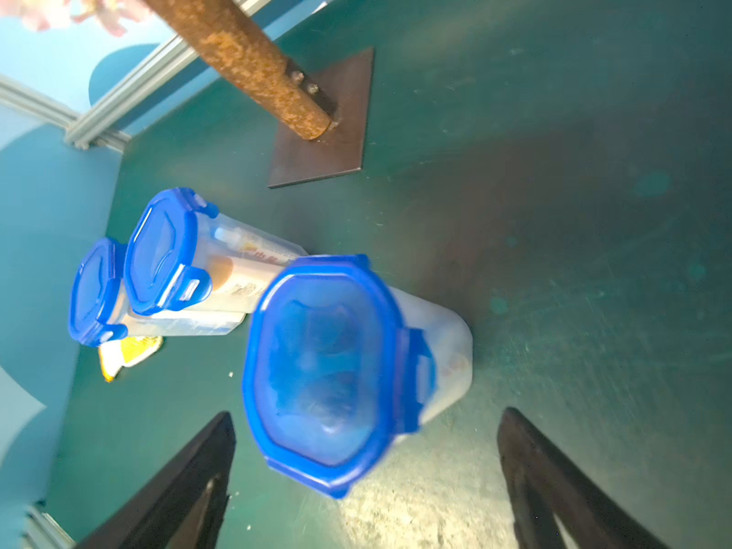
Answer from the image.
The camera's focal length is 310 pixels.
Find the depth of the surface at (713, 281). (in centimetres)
Along the camera's viewing axis, the surface at (713, 281) is 17.8cm out.
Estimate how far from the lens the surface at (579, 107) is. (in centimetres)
The z-distance from the camera to the surface at (579, 107) is 22.6cm.
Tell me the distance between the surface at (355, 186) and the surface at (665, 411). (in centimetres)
The distance from the surface at (355, 186) to the surface at (665, 411) is 27.7cm.
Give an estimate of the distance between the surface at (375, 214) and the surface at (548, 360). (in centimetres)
The direct distance between the surface at (375, 214) and the surface at (548, 360) works out to 18.1cm.
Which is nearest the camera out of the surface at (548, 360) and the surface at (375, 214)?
Of the surface at (548, 360) and the surface at (375, 214), the camera is closer to the surface at (548, 360).
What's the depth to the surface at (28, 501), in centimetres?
The camera is separated from the surface at (28, 501) by 59.8cm.
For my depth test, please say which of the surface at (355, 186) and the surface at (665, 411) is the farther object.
Between the surface at (355, 186) and the surface at (665, 411), the more distant from the lens is the surface at (355, 186).
